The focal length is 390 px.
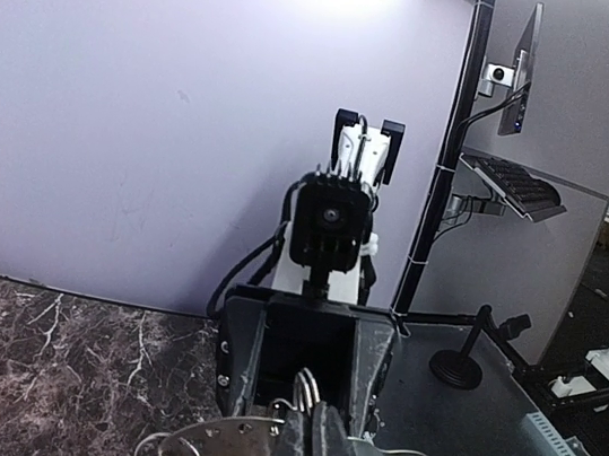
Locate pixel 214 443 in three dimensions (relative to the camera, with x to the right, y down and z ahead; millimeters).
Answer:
(-24, 57, 90)

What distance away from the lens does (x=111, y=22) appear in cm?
55.7

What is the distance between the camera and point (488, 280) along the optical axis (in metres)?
1.070

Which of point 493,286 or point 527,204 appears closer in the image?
point 527,204

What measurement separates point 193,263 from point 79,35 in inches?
19.29

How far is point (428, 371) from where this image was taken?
681 millimetres

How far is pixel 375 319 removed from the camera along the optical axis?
208mm

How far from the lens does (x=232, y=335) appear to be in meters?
0.180

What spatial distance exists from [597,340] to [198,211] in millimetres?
3365

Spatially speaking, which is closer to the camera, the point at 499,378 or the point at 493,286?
the point at 499,378

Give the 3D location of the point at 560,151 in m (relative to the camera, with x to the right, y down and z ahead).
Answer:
(0.773, -0.225, 0.977)

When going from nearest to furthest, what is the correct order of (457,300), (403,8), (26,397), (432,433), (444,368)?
1. (26,397)
2. (432,433)
3. (403,8)
4. (444,368)
5. (457,300)

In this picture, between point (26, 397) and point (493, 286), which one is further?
point (493, 286)

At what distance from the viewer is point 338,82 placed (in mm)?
655

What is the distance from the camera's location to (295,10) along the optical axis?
598 millimetres

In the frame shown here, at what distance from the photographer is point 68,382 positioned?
452mm

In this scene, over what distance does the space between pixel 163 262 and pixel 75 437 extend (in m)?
0.405

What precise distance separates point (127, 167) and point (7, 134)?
276 millimetres

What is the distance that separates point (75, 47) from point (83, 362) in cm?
53.8

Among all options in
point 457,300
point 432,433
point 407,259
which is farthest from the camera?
point 457,300

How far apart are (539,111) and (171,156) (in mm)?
951

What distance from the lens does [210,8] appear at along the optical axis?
1.893 feet

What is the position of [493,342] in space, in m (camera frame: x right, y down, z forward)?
(0.446, 0.273, 0.818)
